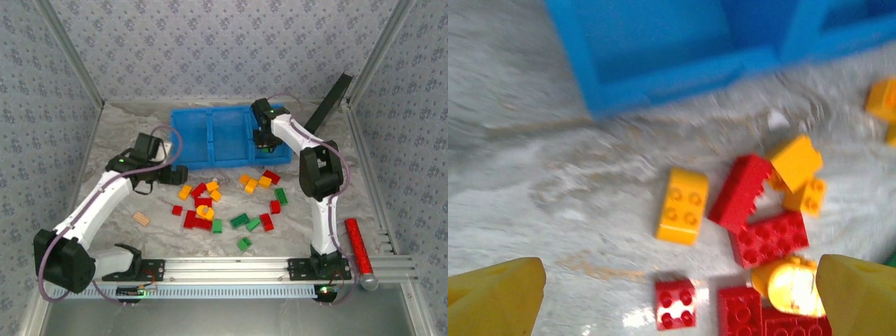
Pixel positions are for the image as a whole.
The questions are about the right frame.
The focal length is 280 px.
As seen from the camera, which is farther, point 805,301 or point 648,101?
point 805,301

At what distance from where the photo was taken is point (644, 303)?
0.23m

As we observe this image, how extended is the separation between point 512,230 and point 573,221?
0.154 ft

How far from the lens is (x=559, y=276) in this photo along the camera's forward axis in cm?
22.1

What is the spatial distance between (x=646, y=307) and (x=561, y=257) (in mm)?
82

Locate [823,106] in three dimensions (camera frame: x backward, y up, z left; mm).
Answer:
(-268, 61, -145)

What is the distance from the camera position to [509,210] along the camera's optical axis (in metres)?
0.22

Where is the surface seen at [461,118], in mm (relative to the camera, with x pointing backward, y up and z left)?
(-212, 39, 168)

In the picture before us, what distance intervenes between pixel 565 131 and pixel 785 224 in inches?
7.93

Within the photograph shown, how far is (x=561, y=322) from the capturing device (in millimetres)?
220

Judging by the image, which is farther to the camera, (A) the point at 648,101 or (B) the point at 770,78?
(B) the point at 770,78

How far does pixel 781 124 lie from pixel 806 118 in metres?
0.03

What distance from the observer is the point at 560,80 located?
226mm

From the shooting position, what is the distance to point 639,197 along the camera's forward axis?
0.23 m

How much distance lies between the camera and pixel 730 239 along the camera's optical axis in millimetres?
243

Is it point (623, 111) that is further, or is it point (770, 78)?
point (770, 78)

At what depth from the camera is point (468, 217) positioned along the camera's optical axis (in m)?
0.21

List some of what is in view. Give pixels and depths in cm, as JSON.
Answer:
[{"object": "small red brick", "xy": [675, 303], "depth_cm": 22.1}, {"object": "orange brick", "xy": [684, 205], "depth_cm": 22.0}]
